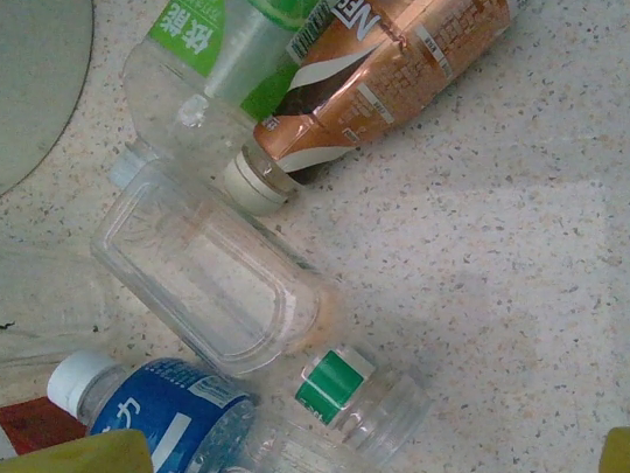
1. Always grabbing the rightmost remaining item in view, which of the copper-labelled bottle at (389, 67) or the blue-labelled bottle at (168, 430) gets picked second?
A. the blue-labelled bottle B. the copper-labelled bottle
A
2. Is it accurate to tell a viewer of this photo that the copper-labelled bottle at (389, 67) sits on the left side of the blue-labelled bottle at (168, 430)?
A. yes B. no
B
